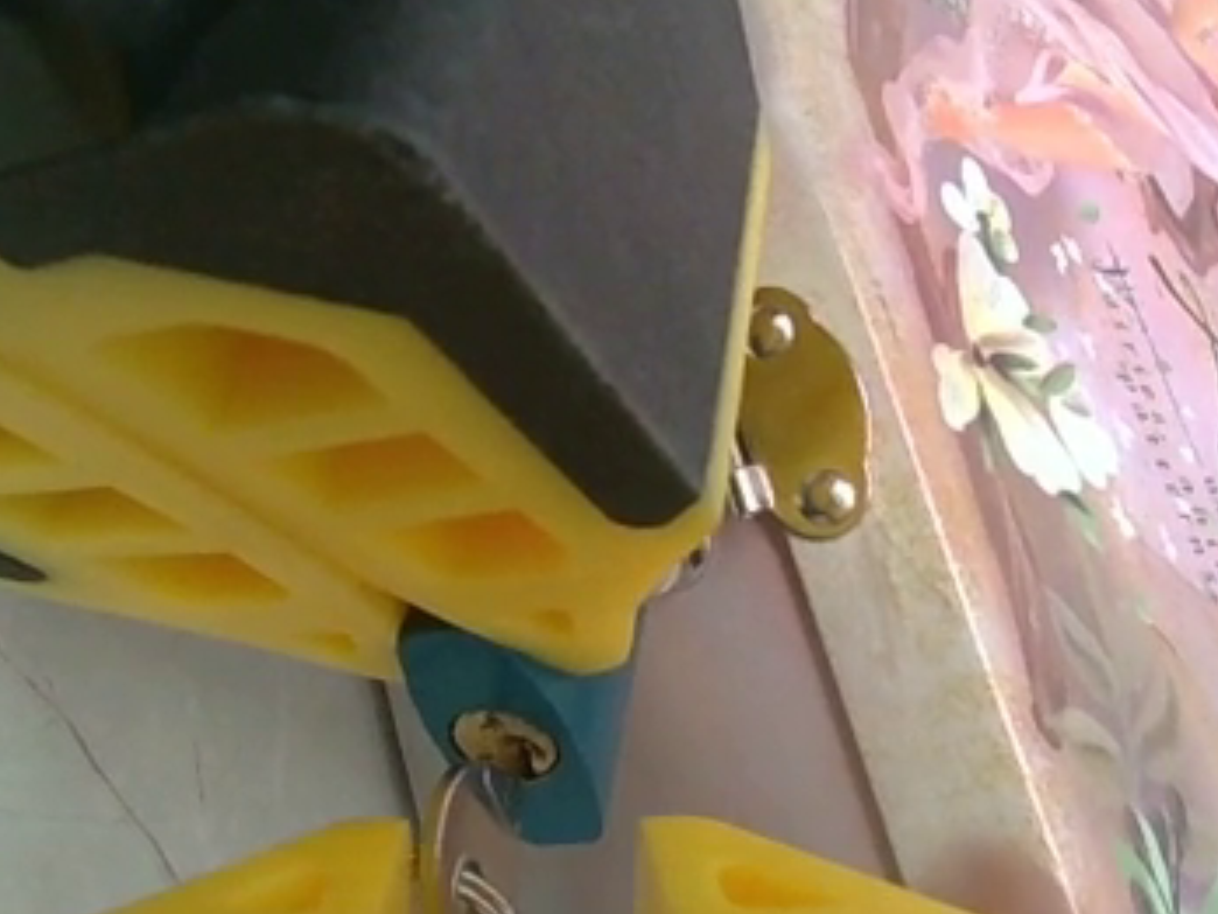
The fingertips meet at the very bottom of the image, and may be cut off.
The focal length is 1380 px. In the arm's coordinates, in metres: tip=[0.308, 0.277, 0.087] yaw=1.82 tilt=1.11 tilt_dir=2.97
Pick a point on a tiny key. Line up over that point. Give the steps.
Tiny key: at (470, 887)
Going straight down, the gripper lands at: (527, 891)
Gap right in the image ~ 0.000 m
Gap up in the image ~ 0.001 m
Image right, in the arm's axes = (cos(yaw), sin(yaw)) = (cos(1.82), sin(1.82)) = (-0.247, 0.969)
Image up, in the arm's axes = (-sin(yaw), cos(yaw)) = (-0.969, -0.247)
Move = gap right * image right + gap up * image up = 0.000 * (-0.247, 0.969) + 0.001 * (-0.969, -0.247) = (-0.001, 0.000) m
Target = tip + move = (0.308, 0.277) + (-0.001, 0.000) = (0.307, 0.277) m
Length of the move = sqrt((-0.001)**2 + 0.000**2) = 0.001 m
Lined up already (within 0.02 m)? 0.001 < 0.02, so yes
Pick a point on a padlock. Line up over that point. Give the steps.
Padlock: at (540, 737)
Going straight down, the gripper lands at: (527, 891)
Gap right in the image ~ -0.003 m
Gap up in the image ~ 0.008 m
Image right, in the arm's axes = (cos(yaw), sin(yaw)) = (cos(1.82), sin(1.82)) = (-0.247, 0.969)
Image up, in the arm's axes = (-sin(yaw), cos(yaw)) = (-0.969, -0.247)
Move = gap right * image right + gap up * image up = -0.003 * (-0.247, 0.969) + 0.008 * (-0.969, -0.247) = (-0.007, -0.005) m
Target = tip + move = (0.308, 0.277) + (-0.007, -0.005) = (0.301, 0.272) m
Length of the move = sqrt((-0.007)**2 + (-0.005)**2) = 0.009 m
Lined up already (within 0.02 m)? 0.009 < 0.02, so yes
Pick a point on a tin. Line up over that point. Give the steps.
Tin: at (1083, 229)
Going straight down, the gripper lands at: (527, 891)
Gap right in the image ~ 0.074 m
Gap up in the image ~ 0.078 m
Image right, in the arm's axes = (cos(yaw), sin(yaw)) = (cos(1.82), sin(1.82)) = (-0.247, 0.969)
Image up, in the arm's axes = (-sin(yaw), cos(yaw)) = (-0.969, -0.247)
Move = gap right * image right + gap up * image up = 0.074 * (-0.247, 0.969) + 0.078 * (-0.969, -0.247) = (-0.094, 0.052) m
Target = tip + move = (0.308, 0.277) + (-0.094, 0.052) = (0.214, 0.329) m
Length of the move = sqrt((-0.094)**2 + 0.052**2) = 0.107 m
Lined up already (within 0.02 m)? 0.107 >= 0.02, so no
